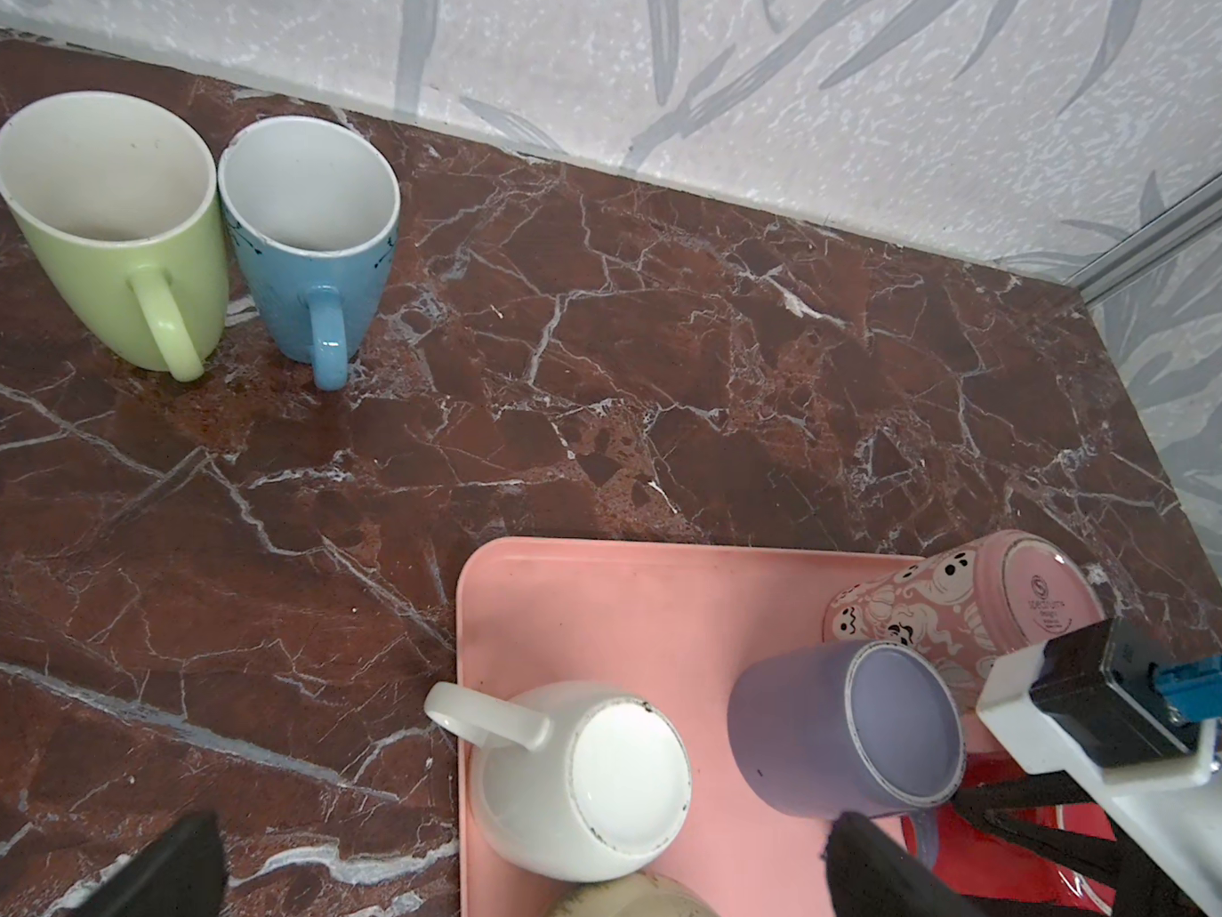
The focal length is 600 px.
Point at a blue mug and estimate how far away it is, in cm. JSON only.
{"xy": [306, 180], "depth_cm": 32.0}
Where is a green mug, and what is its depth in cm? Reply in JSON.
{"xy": [99, 164], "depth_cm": 28.6}
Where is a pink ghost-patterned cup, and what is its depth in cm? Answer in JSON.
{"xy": [1000, 594], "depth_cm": 30.3}
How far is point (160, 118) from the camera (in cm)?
27.5
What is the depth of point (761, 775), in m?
0.34
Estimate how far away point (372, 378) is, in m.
0.38
